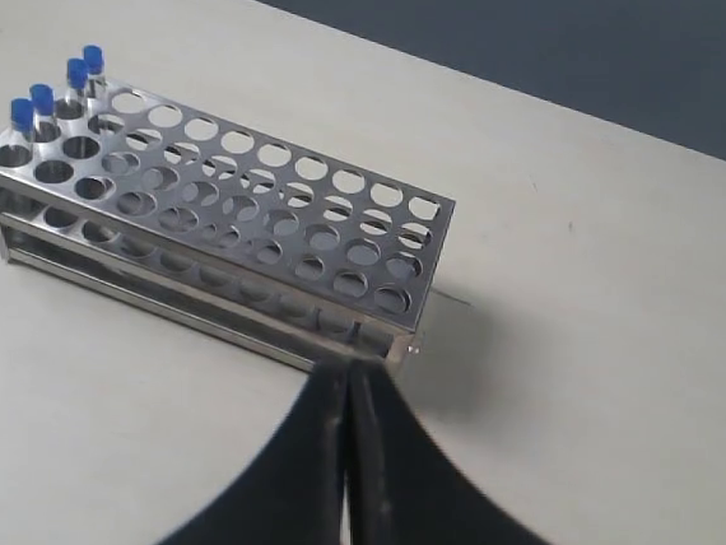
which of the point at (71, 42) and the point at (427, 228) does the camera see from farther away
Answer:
point at (71, 42)
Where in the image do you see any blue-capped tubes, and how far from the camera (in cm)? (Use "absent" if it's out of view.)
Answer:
(42, 94), 36.0cm
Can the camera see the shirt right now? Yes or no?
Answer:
no
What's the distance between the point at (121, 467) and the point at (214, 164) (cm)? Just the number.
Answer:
18.6
